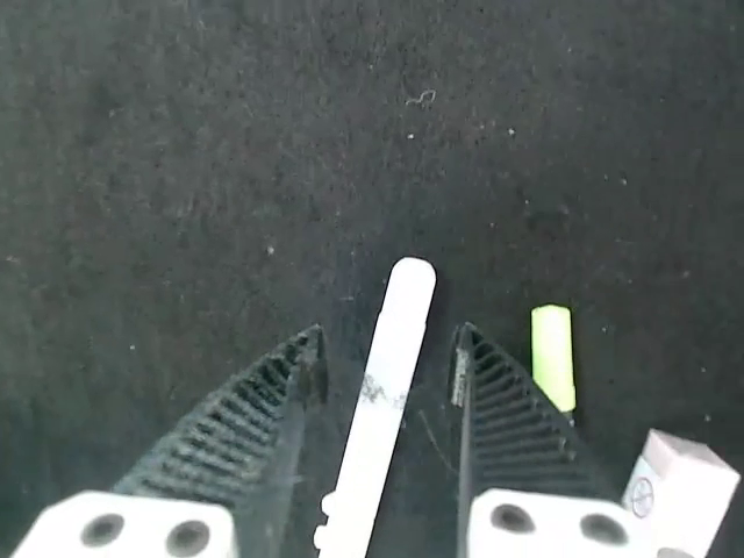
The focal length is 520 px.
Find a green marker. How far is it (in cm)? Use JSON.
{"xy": [551, 353], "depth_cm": 14.0}
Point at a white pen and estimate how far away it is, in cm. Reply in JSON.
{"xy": [390, 373], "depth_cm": 14.4}
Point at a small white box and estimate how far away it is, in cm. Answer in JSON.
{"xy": [677, 477], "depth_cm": 13.4}
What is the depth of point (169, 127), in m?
0.145
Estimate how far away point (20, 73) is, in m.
0.147
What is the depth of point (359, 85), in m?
0.140
